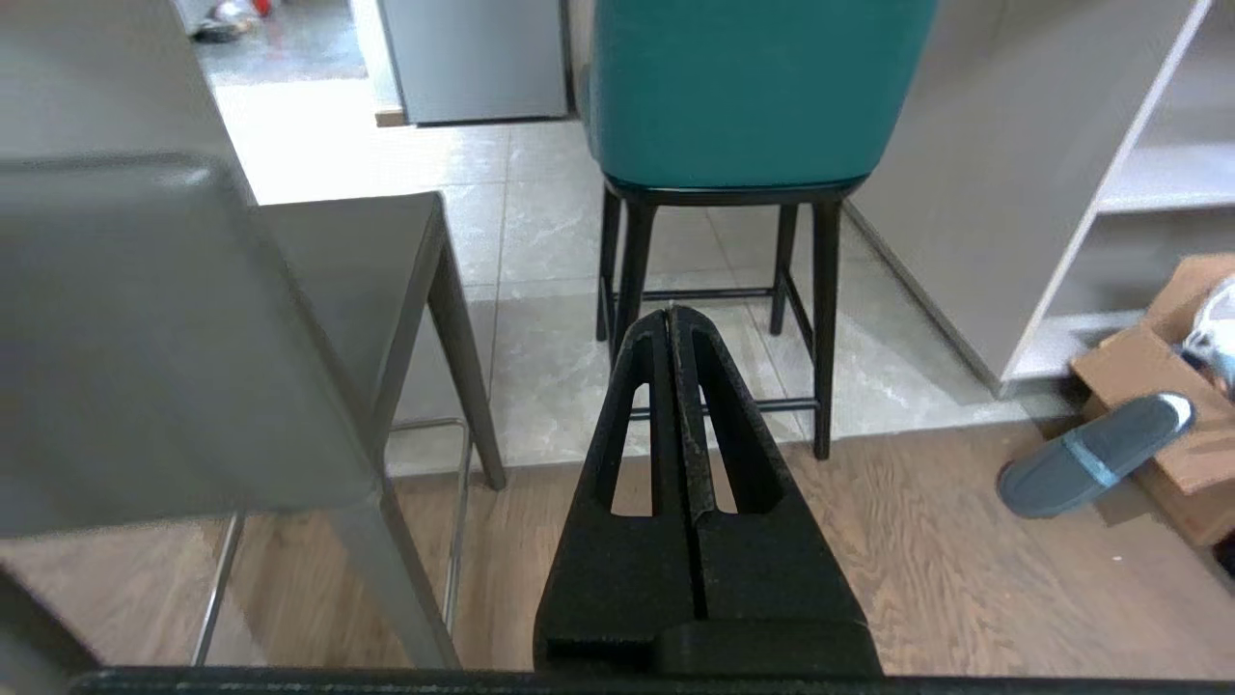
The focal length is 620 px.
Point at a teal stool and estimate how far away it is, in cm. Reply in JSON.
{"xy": [744, 90], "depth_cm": 67.3}
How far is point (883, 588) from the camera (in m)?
0.947
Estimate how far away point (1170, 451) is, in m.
0.935
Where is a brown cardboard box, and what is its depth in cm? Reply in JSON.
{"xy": [1134, 368], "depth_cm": 102.9}
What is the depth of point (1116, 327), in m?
1.217
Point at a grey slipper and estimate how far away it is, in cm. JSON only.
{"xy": [1083, 461], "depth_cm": 98.8}
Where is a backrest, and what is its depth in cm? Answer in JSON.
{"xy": [181, 416], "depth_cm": 36.1}
